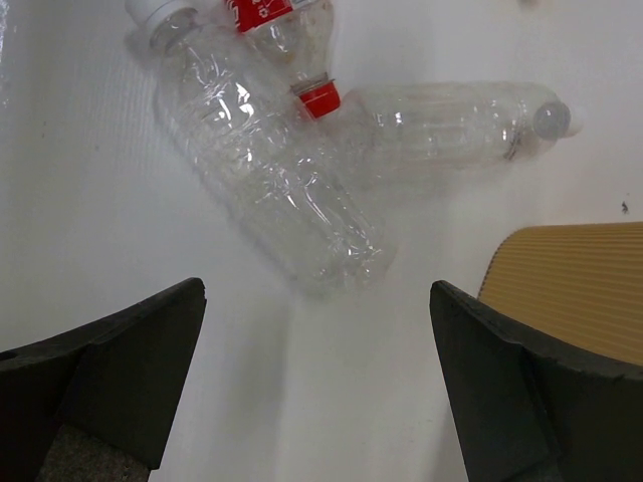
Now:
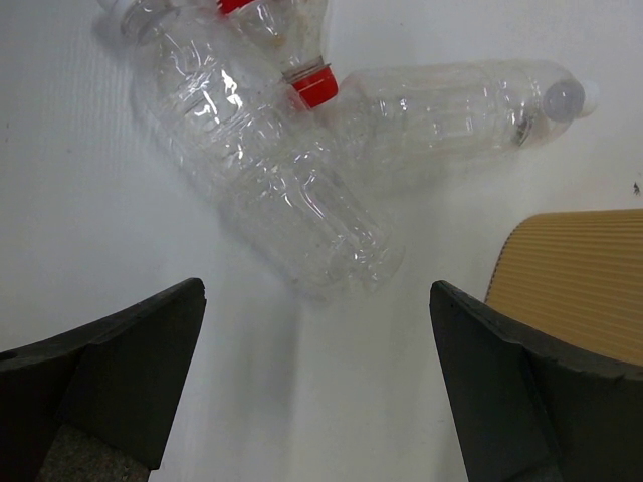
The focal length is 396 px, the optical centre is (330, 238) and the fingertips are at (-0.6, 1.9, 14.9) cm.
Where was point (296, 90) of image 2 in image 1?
[303, 101]
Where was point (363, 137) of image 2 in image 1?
[362, 146]
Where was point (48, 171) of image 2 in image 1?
[77, 165]
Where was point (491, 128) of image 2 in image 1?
[481, 141]
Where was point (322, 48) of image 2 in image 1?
[327, 65]
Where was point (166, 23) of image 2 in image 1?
[190, 38]
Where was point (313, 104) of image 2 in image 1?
[318, 115]
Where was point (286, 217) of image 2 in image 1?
[288, 215]
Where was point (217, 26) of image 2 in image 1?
[234, 43]
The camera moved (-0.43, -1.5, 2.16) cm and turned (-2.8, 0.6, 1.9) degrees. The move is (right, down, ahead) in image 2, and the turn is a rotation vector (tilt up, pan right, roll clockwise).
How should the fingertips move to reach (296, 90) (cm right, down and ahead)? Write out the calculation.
Match in image 1: (303, 101)
Lens distortion: small, but the point shifts too little to triangulate reliably
Depth by eye ≈ 23.3 cm
Right of the camera = (x − centre x) × depth ÷ focal length = (296 − 330) × 23.3 ÷ 396 = -2.0 cm
Down from the camera = (y − centre y) × depth ÷ focal length = (90 − 238) × 23.3 ÷ 396 = -8.7 cm
Offset = (right, down, depth) − fingertips = (-2.0, -8.7, 23.3) − (-0.6, 1.9, 14.9) = (-1.4, -10.6, 8.4) cm
Between the fingers? no
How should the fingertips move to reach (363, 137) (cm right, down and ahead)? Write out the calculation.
Match in image 1: (362, 146)
Lens distortion: small
With the camera's turn undone = (362, 146) rotated by (2.8, -0.6, -1.9) degrees = (355, 124)
Disparity in y = 124 − 137 = -13 px
Pixels from centre = 124 − 238 = -114 px
Depth = (focal length × move down − pixels from centre × move ahead) ÷ disparity = (396 × (-1.5) − (-114) × 2.16) ÷ (-13) = (-594 − (-246.24)) ÷ (-13) = -347.76 ÷ (-13) = 26.8 cm
Right of the camera = (x − centre x) × depth ÷ focal length = (363 − 330) × 26.8 ÷ 396 = 2.2 cm
Down from the camera = (y − centre y) × depth ÷ focal length = (137 − 238) × 26.8 ÷ 396 = -6.8 cm
Offset = (right, down, depth) − fingertips = (2.2, -6.8, 26.8) − (-0.6, 1.9, 14.9) = (2.8, -8.7, 11.9) cm
Between the fingers? no
